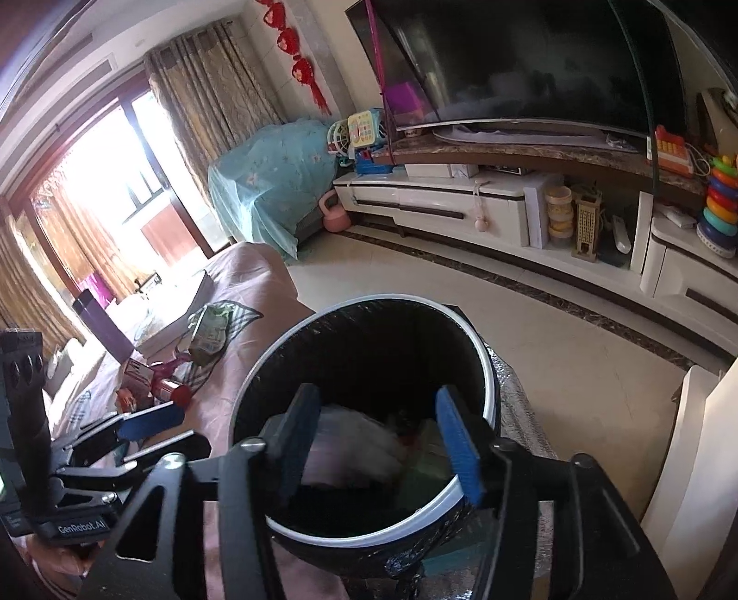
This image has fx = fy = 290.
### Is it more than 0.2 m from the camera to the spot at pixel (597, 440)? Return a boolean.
true

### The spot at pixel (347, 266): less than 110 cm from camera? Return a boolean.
false

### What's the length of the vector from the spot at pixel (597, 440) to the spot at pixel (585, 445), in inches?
roughly 1.3 in

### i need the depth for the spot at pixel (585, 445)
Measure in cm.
roughly 42.8 cm

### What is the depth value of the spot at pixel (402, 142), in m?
roughly 1.172 m

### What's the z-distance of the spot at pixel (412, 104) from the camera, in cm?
roughly 106.2 cm

